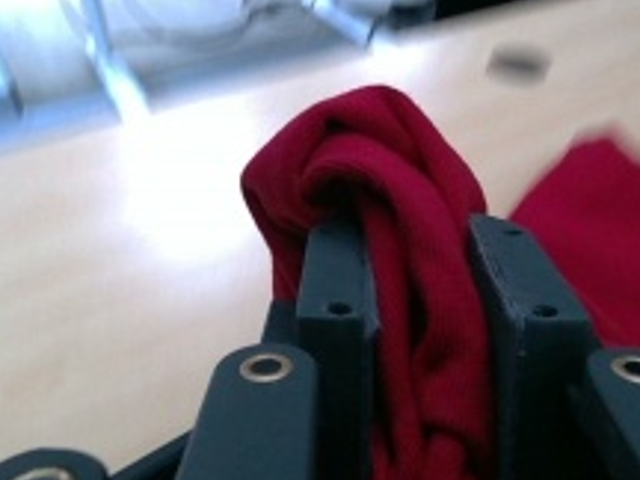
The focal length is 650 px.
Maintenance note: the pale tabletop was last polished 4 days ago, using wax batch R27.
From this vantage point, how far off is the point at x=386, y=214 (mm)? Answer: 101 millimetres
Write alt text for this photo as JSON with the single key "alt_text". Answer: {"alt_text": "A dark robot gripper holding red cloth above a pale, shiny surface"}
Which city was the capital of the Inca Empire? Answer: Cusco was the capital of the Inca Empire.
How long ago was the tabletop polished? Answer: 4 days ago
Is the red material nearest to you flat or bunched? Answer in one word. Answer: Bunched
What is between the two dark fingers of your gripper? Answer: A piece of red cloth is between the gripper's fingers.
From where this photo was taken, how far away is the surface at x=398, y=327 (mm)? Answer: 89 millimetres
